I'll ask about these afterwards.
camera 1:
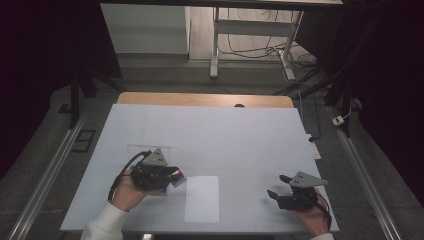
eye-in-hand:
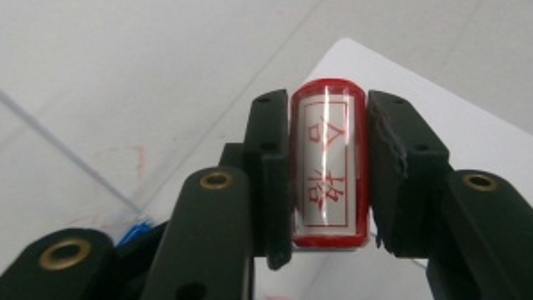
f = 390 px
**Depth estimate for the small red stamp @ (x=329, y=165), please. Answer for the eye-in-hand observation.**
103 millimetres.

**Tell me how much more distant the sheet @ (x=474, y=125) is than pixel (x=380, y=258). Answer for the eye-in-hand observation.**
29 millimetres.

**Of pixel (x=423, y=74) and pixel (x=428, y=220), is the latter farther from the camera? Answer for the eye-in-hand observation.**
No.

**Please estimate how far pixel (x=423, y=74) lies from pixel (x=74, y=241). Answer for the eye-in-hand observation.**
220 millimetres.

